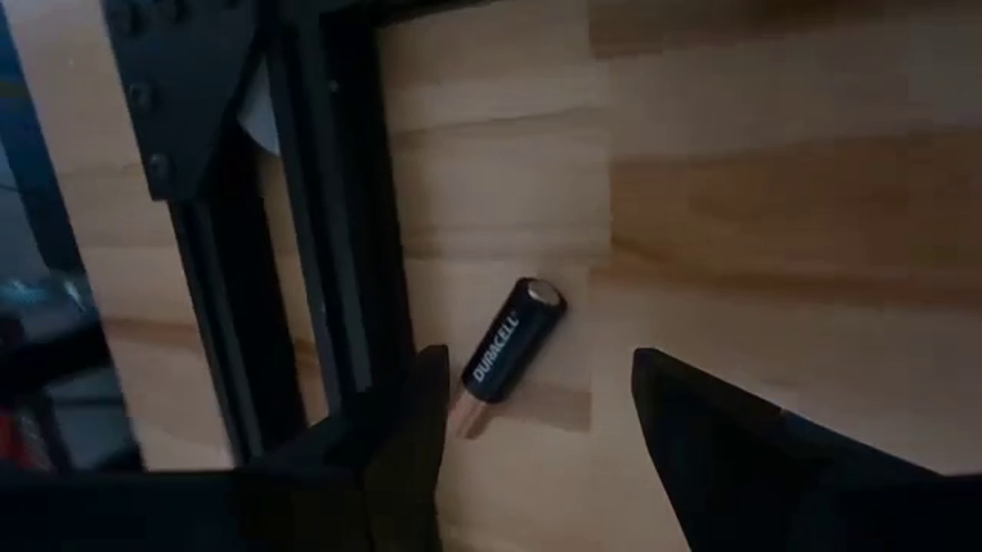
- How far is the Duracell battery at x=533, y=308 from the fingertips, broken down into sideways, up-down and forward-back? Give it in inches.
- To get to the Duracell battery at x=533, y=308: 0.0 in left, 0.3 in up and 0.6 in forward.
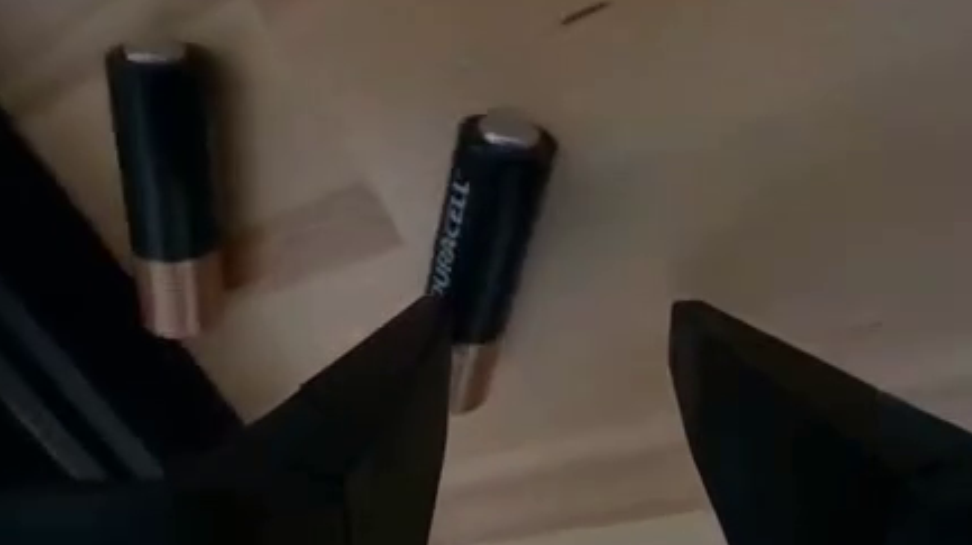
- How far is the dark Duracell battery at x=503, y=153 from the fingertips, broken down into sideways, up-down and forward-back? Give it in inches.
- To get to the dark Duracell battery at x=503, y=153: 0.3 in left, 1.1 in up and 0.0 in forward.
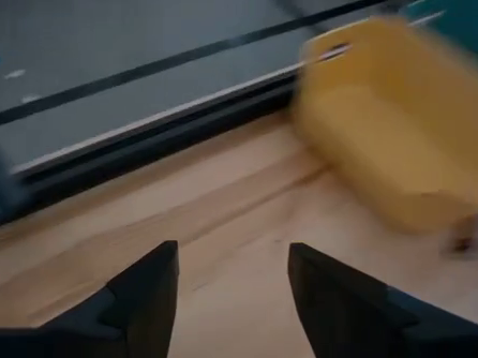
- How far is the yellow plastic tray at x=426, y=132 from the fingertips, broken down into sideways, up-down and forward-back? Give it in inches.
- To get to the yellow plastic tray at x=426, y=132: 6.7 in right, 0.4 in up and 7.2 in forward.
